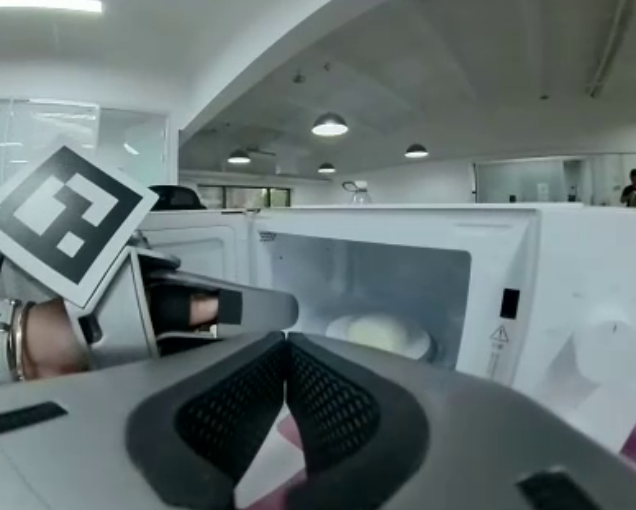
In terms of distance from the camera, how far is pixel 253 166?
5.449 m

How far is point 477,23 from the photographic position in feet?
6.220

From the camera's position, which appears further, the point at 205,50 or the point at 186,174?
the point at 186,174

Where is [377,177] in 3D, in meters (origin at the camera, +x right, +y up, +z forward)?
(1.558, 1.936, 6.054)

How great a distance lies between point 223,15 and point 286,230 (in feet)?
9.797

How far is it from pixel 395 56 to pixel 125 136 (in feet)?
12.898

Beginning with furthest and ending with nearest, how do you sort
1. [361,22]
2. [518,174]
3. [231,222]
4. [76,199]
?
[518,174], [361,22], [231,222], [76,199]

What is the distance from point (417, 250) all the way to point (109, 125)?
3.789 m

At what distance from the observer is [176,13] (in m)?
1.830

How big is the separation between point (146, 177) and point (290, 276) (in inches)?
135.38

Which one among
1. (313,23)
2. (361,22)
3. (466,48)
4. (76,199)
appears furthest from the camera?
(466,48)

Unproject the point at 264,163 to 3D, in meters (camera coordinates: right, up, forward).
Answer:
(-1.257, 2.177, 5.488)

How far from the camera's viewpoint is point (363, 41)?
96.10 inches

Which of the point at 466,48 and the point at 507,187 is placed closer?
the point at 466,48

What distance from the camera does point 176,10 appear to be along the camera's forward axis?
1.778 m

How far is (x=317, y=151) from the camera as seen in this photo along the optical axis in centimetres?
566.4

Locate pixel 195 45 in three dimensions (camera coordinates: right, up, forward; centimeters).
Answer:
(-157.0, 272.0, 227.9)

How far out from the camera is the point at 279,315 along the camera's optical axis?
0.160 m

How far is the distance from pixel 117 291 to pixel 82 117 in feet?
11.920

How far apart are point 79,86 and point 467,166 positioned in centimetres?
694.4

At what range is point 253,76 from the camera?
1.670 meters

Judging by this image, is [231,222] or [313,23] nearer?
[231,222]

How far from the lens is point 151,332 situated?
3.33 inches
